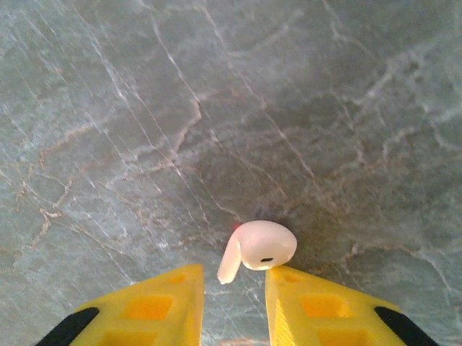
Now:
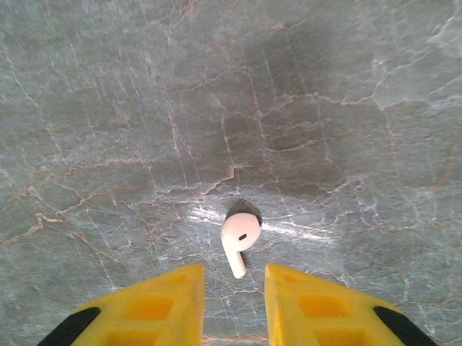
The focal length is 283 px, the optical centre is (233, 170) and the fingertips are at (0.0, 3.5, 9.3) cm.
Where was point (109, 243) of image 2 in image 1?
[107, 233]
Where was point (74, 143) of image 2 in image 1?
[31, 122]
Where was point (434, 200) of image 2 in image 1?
out of view
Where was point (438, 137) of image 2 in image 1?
out of view
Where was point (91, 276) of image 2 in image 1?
[109, 271]
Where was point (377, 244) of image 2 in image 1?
out of view
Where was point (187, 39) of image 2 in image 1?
out of view
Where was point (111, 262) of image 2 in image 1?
[118, 254]
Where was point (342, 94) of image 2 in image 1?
out of view
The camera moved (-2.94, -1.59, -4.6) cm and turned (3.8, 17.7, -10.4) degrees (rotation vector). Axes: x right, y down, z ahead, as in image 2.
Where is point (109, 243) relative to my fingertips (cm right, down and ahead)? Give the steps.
In image 1: (107, 233)
Lens distortion: small
Without the rotation = (107, 233) rotated by (-3.8, -17.7, 10.4) degrees = (-37, 231)
Disparity in x = -37 - 109 = -146 px
Pixels from centre = -37 - 233 = -270 px
Depth = (focal length * move right - pixels from centre * move ahead) / disparity = (283 * (-2.94) - (-270) * (-4.6)) / (-146) = (-832.02 - 1242) / (-146) = -2074.02 / (-146) = 14.2 cm
Right of the camera = (x - centre x) * depth / focal length = (109 - 233) * 14.2 / 283 = -6.2 cm
Down from the camera = (y - centre y) * depth / focal length = (243 - 170) * 14.2 / 283 = 3.7 cm
Offset = (right, down, depth) - fingertips = (-6.2, 3.7, 14.2) - (0.0, 3.5, 9.3) = (-6.2, 0.2, 4.9) cm
Between the fingers? no
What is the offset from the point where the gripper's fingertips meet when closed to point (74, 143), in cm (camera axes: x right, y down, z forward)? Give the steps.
In image 1: (31, 122)
Lens distortion: small
Without the rotation = (31, 122) rotated by (-3.8, -17.7, 10.4) degrees = (-122, 71)
Disparity in x = -122 - 74 = -196 px
Pixels from centre = -122 - 233 = -355 px
Depth = (focal length * move right - pixels from centre * move ahead) / disparity = (283 * (-2.94) - (-355) * (-4.6)) / (-196) = (-832.02 - 1633) / (-196) = -2465.02 / (-196) = 12.6 cm
Right of the camera = (x - centre x) * depth / focal length = (74 - 233) * 12.6 / 283 = -7.1 cm
Down from the camera = (y - centre y) * depth / focal length = (143 - 170) * 12.6 / 283 = -1.2 cm
Offset = (right, down, depth) - fingertips = (-7.1, -1.2, 12.6) - (0.0, 3.5, 9.3) = (-7.1, -4.7, 3.3) cm
Between the fingers? no
